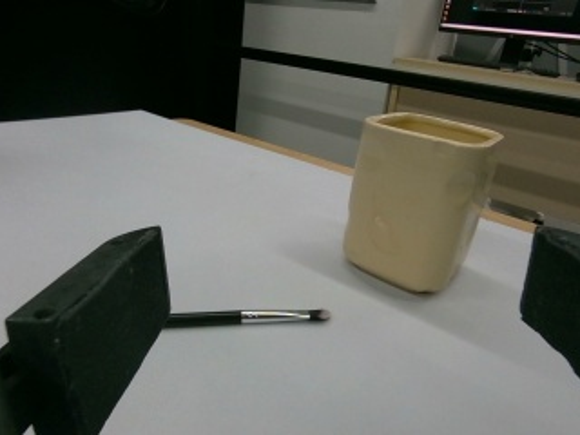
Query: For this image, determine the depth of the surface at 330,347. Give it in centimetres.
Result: About 21.7 centimetres
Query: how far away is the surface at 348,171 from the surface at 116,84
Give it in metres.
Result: About 1.250 metres
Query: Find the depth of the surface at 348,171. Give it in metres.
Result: About 0.559 metres
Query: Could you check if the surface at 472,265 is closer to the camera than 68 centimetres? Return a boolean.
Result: True
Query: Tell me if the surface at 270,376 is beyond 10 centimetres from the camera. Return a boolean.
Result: True
